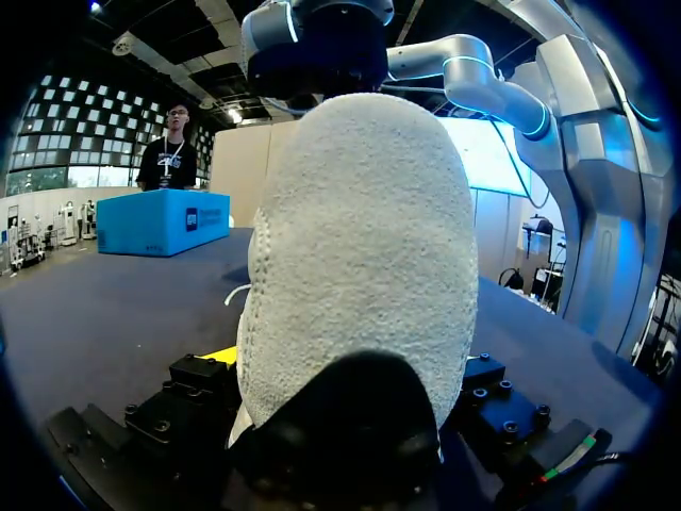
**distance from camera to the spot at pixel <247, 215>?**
Approximately 94.8 inches.

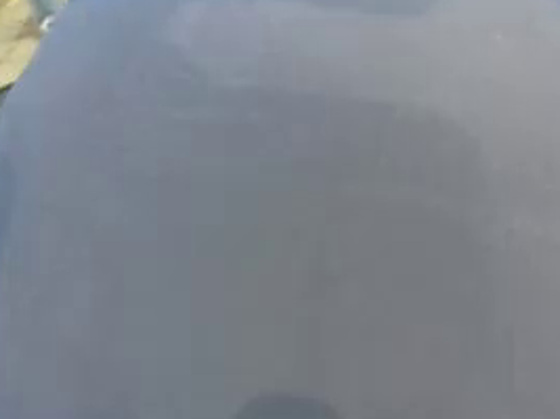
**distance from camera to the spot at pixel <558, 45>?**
Approximately 15.3 inches.

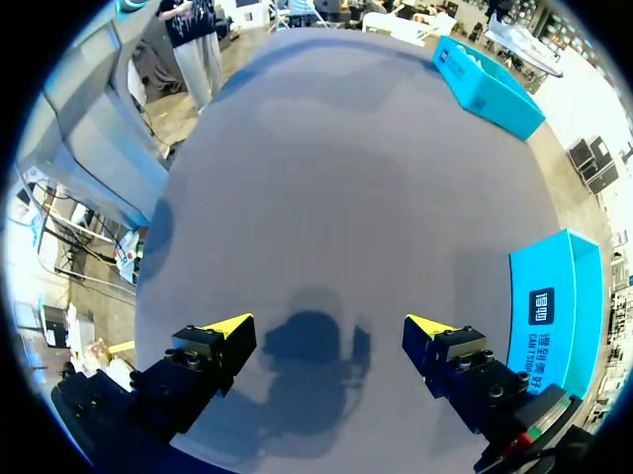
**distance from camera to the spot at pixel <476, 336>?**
Approximately 2.5 inches.

